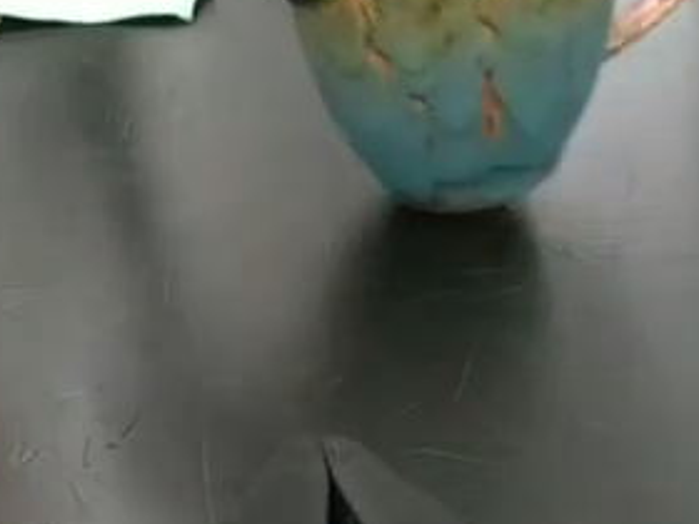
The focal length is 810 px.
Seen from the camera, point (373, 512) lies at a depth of 8.0 centimetres.
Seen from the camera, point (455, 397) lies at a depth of 22.5 centimetres.
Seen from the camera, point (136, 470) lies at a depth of 20.3 centimetres.
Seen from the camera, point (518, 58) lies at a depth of 23.4 centimetres.
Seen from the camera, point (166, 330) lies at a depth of 24.7 centimetres.
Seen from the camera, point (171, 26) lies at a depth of 43.7 centimetres.
